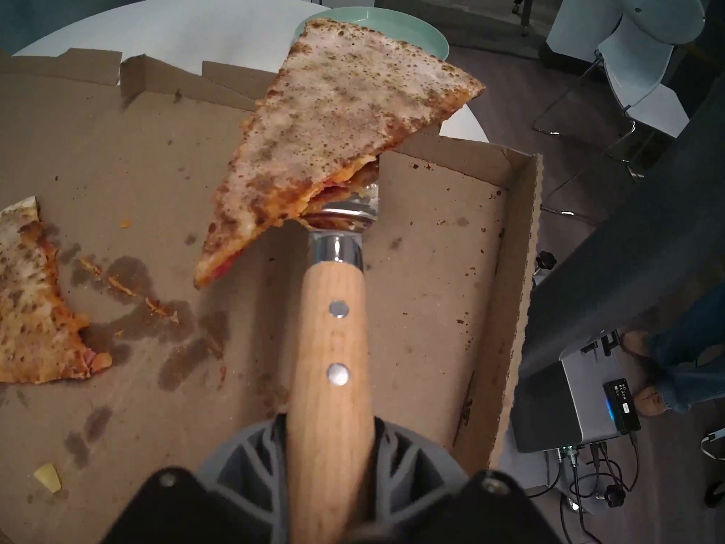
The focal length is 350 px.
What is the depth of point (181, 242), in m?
0.264
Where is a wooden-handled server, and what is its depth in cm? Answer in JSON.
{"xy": [330, 417], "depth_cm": 10.3}
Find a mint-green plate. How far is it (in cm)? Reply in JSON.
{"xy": [399, 26], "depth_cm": 40.3}
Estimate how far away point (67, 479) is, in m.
0.192
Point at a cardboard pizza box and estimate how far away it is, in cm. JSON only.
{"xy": [139, 149], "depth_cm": 30.8}
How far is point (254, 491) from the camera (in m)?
0.089
